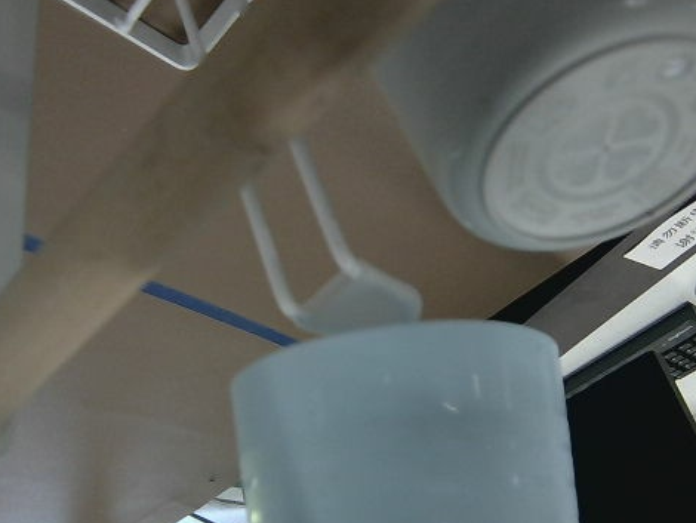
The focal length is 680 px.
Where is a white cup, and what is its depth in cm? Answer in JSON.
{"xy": [409, 479], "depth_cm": 11.9}
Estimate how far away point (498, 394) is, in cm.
12.4
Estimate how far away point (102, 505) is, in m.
0.551
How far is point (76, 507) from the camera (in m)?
0.542
